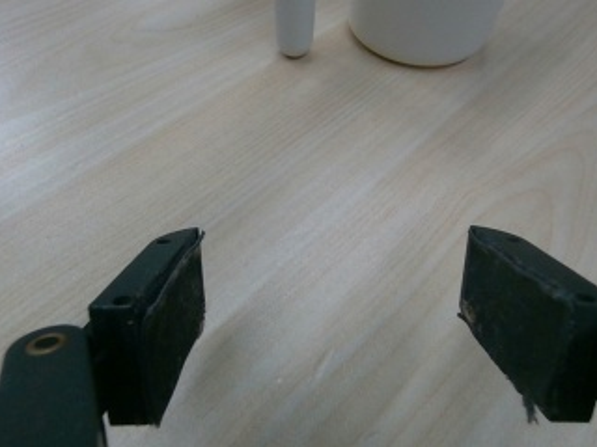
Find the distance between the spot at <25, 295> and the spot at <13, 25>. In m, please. Approximately 0.159 m.
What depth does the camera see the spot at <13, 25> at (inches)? Its depth is about 8.1 in.
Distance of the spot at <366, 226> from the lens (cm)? It's about 14.4 cm away.
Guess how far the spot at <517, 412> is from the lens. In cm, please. I'd estimate 11.1 cm.
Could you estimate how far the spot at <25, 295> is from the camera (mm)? The depth is 126 mm.
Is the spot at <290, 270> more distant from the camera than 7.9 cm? yes
